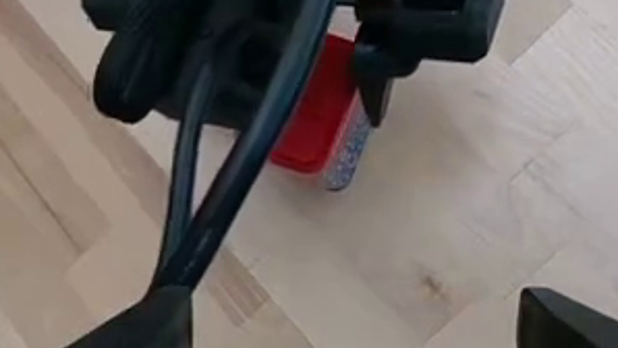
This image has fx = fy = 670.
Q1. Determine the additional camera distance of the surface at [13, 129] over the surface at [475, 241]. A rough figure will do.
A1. About 3in.

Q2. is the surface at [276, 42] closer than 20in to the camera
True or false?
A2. True.

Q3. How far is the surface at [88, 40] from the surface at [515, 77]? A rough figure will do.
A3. About 10in.

